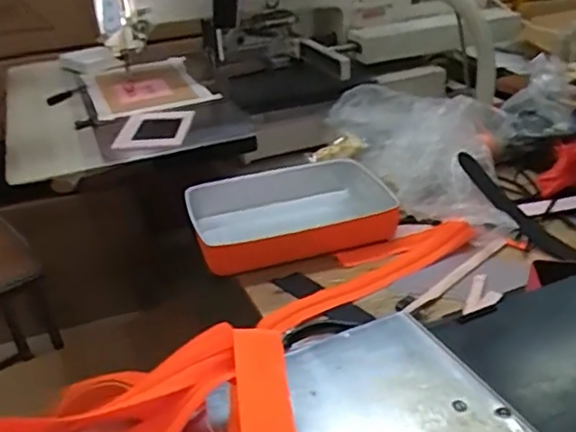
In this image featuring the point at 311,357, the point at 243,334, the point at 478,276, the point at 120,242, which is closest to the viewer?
the point at 243,334

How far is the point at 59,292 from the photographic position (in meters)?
1.627

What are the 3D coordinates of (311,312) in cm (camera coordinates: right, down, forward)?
(2.7, 10.8, 67.7)

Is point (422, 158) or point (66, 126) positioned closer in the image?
point (422, 158)

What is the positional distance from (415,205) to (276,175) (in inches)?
8.16

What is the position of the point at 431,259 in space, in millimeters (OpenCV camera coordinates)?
(176, 54, 741)

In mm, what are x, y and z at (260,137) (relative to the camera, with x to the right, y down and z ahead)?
(-48, -135, 1040)

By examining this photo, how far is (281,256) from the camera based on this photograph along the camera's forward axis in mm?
744

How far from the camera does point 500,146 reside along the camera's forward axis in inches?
38.50

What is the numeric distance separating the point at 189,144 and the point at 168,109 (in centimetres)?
13.4

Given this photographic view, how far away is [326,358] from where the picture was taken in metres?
0.484

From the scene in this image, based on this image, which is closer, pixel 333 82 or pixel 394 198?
pixel 394 198

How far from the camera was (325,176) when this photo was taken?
0.914m

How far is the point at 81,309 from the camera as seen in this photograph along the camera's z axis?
5.485ft

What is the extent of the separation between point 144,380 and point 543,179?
2.209 ft

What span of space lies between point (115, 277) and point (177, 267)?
0.554 ft

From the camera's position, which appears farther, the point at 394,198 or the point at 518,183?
the point at 518,183

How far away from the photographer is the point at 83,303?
1665mm

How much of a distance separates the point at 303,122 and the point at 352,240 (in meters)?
0.381

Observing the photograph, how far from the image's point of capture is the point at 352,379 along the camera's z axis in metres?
0.479

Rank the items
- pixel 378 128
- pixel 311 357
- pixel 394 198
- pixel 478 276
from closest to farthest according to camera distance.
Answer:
pixel 311 357
pixel 478 276
pixel 394 198
pixel 378 128

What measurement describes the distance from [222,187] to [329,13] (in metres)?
0.773

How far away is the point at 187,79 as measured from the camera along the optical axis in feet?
3.941
